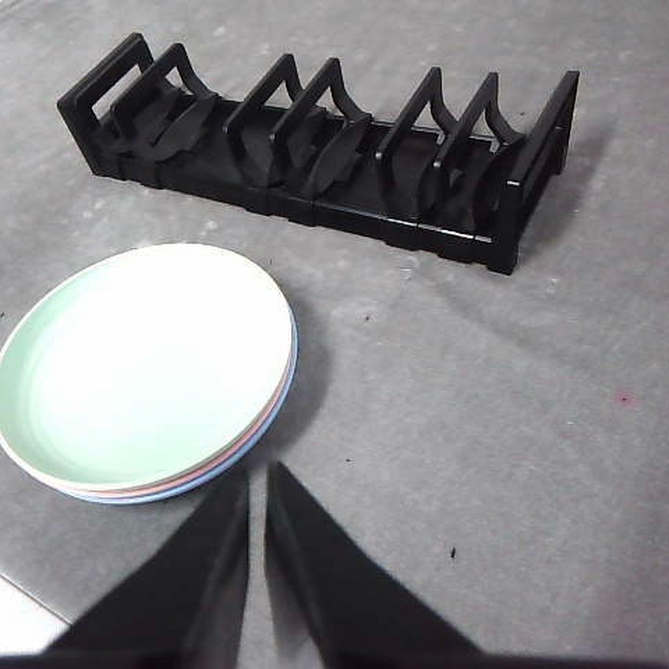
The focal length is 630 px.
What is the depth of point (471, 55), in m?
0.59
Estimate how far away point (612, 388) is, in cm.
36.1
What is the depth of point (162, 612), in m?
0.07
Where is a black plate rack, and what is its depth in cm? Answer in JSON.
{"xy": [477, 198], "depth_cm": 44.3}
